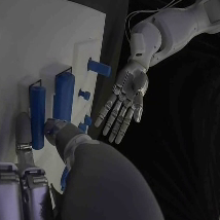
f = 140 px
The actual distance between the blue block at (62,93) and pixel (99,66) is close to 11.9 centimetres.
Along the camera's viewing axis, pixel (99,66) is 24.9 centimetres out.
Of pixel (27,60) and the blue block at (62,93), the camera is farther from the blue block at (62,93).
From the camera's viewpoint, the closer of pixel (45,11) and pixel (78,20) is pixel (45,11).
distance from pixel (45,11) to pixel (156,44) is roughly 37.4 centimetres
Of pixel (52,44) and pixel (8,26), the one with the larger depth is pixel (52,44).
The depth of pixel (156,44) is 42.5 centimetres.
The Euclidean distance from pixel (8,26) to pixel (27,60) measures 3.3 centimetres.
